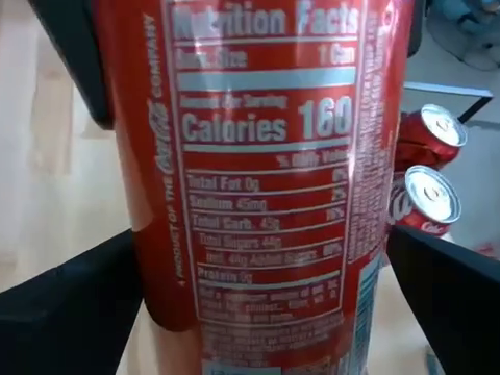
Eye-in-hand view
Question: How far forward must the end effector still travel before its fingertips draw even with the Coca-Cola can at <426, 206>? Roughly is fine. Reply in plain English.
Answer: In the gripper's forward direction, the gap from the tips to the Coca-Cola can at <426, 206> measures 15 cm.

Question: Could you work out how far sideways the hand must move to line up with the Coca-Cola can at <426, 206>? Roughly is fine. Reply in plain English.
Answer: To line the gripper up with the Coca-Cola can at <426, 206>, it needs to move 13 cm right.

